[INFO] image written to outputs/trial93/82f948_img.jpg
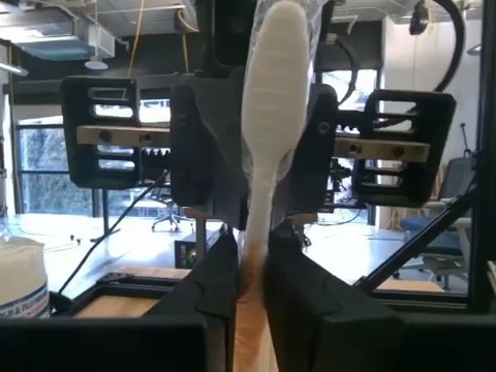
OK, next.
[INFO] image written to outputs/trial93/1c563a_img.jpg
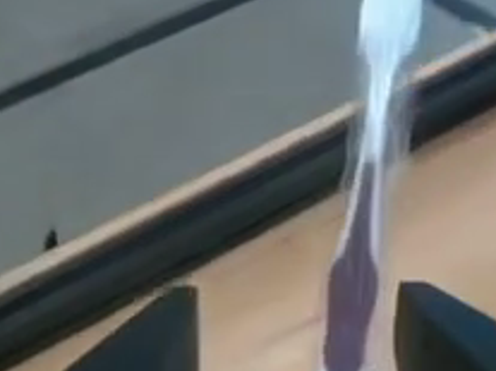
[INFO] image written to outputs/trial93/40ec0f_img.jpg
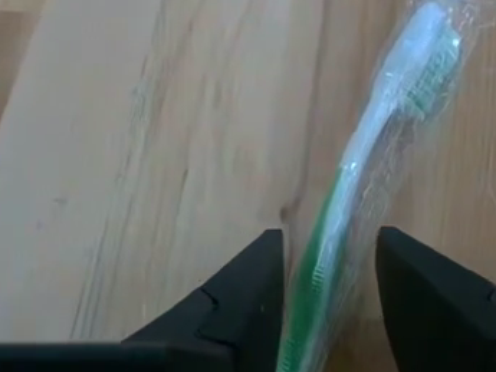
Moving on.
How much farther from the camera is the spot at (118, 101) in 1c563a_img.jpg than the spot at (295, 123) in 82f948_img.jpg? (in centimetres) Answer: 179.9
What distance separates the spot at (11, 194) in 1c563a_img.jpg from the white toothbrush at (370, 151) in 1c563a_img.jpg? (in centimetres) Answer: 162.0
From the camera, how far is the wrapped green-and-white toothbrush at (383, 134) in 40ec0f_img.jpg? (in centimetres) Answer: 12.4
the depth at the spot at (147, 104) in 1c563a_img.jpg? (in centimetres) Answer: 187.1
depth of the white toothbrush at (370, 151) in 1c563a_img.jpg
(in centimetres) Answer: 17.7
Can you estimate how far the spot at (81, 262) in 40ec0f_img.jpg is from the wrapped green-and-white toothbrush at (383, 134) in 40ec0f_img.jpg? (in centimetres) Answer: 9.0
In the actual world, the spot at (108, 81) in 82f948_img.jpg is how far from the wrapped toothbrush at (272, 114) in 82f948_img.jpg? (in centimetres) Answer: 10.6
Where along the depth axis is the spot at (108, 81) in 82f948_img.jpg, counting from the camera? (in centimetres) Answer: 15.5
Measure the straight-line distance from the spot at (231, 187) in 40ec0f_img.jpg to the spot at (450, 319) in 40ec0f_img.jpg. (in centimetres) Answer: 7.5
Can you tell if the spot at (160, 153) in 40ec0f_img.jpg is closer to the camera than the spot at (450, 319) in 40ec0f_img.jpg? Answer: No
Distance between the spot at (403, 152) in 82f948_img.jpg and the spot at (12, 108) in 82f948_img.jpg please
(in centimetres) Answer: 589.1
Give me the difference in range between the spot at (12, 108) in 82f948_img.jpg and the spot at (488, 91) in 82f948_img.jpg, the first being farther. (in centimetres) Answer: 410.2
